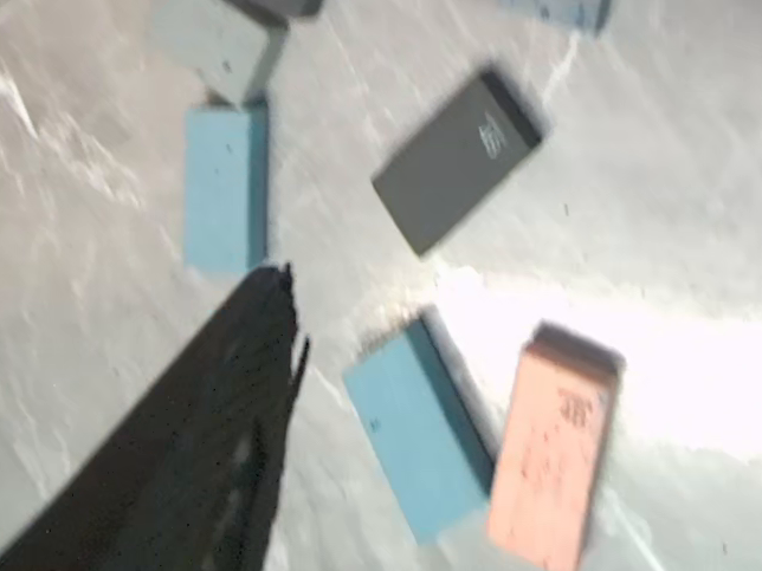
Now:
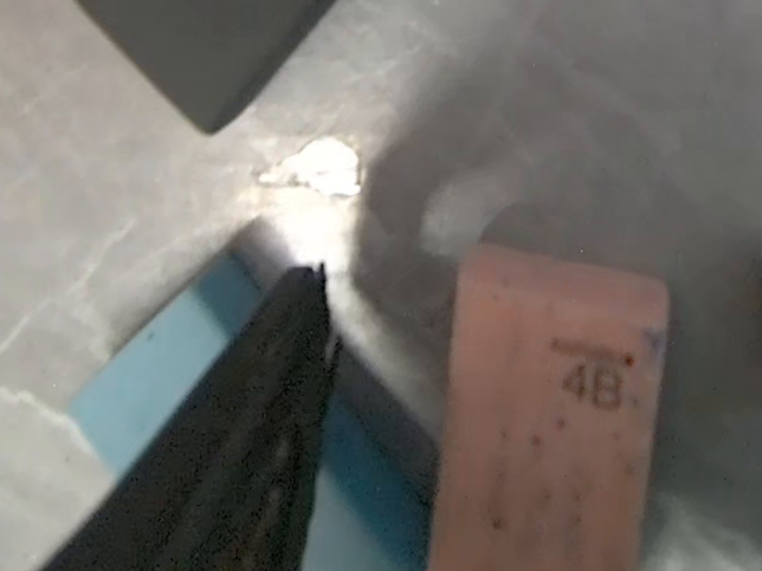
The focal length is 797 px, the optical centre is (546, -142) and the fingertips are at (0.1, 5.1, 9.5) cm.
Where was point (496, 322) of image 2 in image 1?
[534, 375]
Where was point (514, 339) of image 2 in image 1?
[541, 385]
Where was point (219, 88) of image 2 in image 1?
[425, 237]
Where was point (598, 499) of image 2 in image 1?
[570, 471]
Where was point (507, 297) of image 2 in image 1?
[540, 364]
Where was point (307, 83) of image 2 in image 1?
[463, 241]
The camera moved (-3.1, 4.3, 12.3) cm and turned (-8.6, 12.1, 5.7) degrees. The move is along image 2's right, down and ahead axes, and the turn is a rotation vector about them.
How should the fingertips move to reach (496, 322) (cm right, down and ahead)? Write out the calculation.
Same point in image 1: (534, 375)
Lens distortion: small, but non-square pixels can throw off triangulation
Depth ≈ 9.3 cm
Right of the camera ≈ -0.6 cm
Down from the camera ≈ 5.1 cm
Offset = (right, down, depth) − fingertips = (-0.6, 5.1, 9.3) − (0.1, 5.1, 9.5) = (-0.7, 0.0, -0.2) cm
Between the fingers? yes
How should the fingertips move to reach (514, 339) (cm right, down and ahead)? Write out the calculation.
Same point in image 1: (541, 385)
Lens distortion: small, but non-square pixels can throw off triangulation
Depth ≈ 9.3 cm
Right of the camera ≈ -0.4 cm
Down from the camera ≈ 5.3 cm
Offset = (right, down, depth) − fingertips = (-0.4, 5.3, 9.3) − (0.1, 5.1, 9.5) = (-0.5, 0.2, -0.2) cm
Between the fingers? yes
